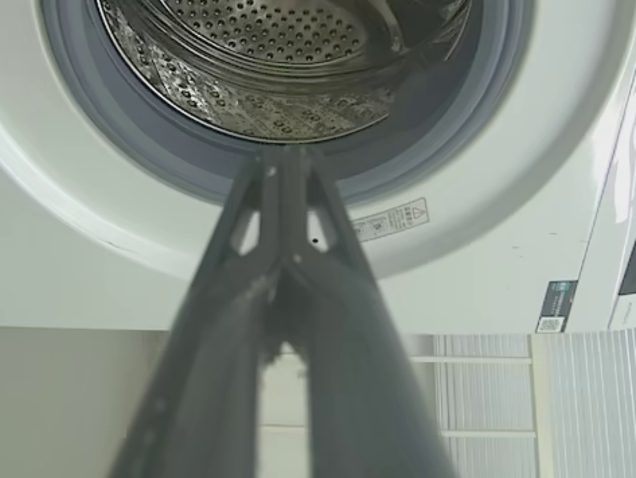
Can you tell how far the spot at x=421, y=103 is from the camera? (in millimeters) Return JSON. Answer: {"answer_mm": 519}
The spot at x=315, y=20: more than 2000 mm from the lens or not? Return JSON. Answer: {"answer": false}
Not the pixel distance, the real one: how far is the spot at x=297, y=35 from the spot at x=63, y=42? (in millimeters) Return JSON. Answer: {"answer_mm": 460}
